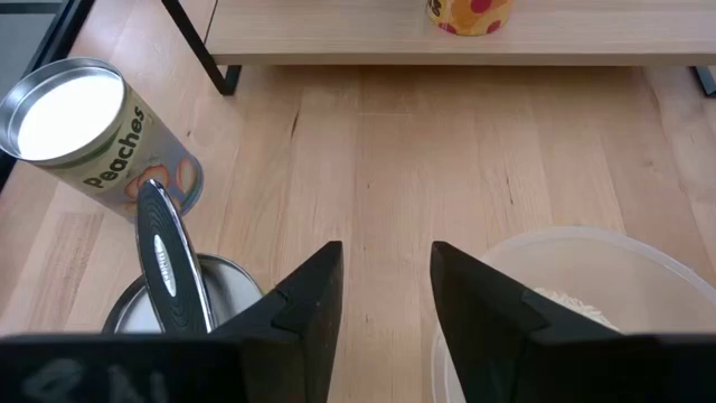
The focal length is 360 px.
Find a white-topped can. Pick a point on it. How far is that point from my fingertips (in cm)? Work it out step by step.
Where the fingertips would meet: pixel (394, 263), depth ≈ 10.9 cm
White-topped can: pixel (81, 128), depth ≈ 18.6 cm
Ahead = object depth − fingertip depth = 18.6 − 10.9 = 7.7 cm
Right of the fingertips ≈ -15.5 cm
Down from the fingertips ≈ -5.7 cm
Distance = √(ahead² + right² + down²) = √(7.7² + (-15.5)² + (-5.7)²) = 18.2 cm
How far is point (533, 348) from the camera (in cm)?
5.7
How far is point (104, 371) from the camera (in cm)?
3.3
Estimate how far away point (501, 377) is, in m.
0.067
